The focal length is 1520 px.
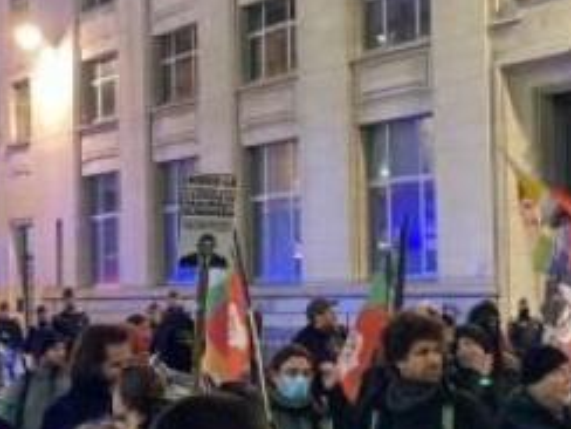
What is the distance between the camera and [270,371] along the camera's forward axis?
917 centimetres

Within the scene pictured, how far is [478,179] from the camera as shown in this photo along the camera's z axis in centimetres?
2511

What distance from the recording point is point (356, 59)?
1114 inches

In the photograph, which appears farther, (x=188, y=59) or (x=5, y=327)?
(x=188, y=59)

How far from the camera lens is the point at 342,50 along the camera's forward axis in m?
28.6

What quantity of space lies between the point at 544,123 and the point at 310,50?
635 centimetres

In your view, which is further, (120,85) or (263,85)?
(120,85)

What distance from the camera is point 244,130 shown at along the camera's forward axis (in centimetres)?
3159

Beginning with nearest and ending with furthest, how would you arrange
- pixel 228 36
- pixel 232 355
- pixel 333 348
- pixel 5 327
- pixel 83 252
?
pixel 232 355
pixel 333 348
pixel 5 327
pixel 228 36
pixel 83 252

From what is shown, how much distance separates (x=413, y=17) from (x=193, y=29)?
833 cm

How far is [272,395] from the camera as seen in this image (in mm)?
8184

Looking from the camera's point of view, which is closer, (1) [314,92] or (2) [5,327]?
(2) [5,327]

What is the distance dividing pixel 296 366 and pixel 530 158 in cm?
1710

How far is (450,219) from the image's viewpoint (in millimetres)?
25658

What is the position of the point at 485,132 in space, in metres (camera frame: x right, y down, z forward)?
(3.25, -1.33, 24.93)

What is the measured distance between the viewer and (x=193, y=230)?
10.0 meters

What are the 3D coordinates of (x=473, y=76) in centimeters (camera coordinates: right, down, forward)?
(310, -228, 2521)

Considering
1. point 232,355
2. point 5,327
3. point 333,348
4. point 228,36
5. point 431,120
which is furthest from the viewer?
point 228,36

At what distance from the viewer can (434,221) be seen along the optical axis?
2659 cm

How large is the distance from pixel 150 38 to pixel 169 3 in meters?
1.11

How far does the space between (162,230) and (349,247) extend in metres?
8.20

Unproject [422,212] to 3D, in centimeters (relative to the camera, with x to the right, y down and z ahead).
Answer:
(240, -4, 2689)

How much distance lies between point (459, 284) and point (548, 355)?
58.4 feet
